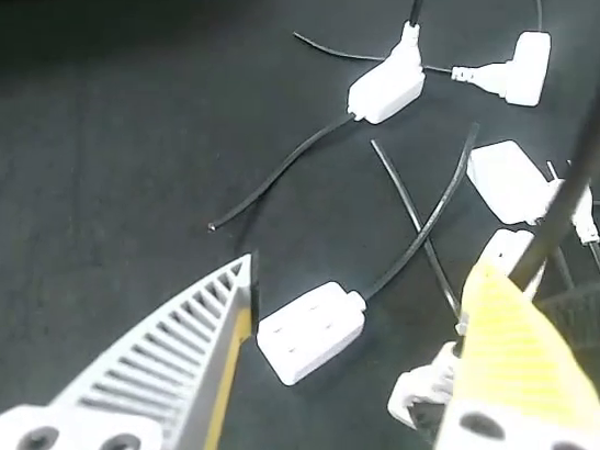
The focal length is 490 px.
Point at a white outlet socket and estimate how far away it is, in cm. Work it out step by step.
Location: (308, 333)
Endpoints: (266, 359), (361, 296)
Apparent size = sqrt((361 - 266)^2 + (359 - 296)^2) = 114 px
Real size: about 5.7 cm
Depth = focal length * real size / apparent size = 490 * 5.7 / 114 = 24.5 cm
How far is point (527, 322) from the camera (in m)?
0.101
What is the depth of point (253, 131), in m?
0.324
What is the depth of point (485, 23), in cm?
37.1
